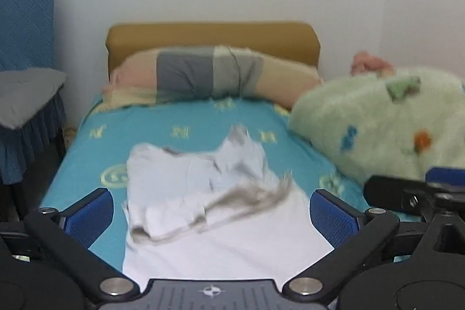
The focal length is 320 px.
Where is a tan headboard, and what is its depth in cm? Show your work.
Position in the image: (213, 34)
Edges: (106, 48), (319, 41)
Size in pixels = sqrt((319 - 106)^2 + (48 - 41)^2) = 213 px
Real size ≈ 81.4 cm
Depth = focal length * real size / size in pixels = 320 * 81.4 / 213 = 122.3 cm
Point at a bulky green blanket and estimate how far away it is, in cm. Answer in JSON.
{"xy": [404, 124], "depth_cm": 50.3}
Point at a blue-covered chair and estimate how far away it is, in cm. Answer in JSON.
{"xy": [11, 73], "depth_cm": 99.7}
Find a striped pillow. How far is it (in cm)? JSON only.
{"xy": [209, 73], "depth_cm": 90.1}
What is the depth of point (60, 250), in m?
0.071
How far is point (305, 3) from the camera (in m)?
1.210
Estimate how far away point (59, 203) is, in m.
0.476
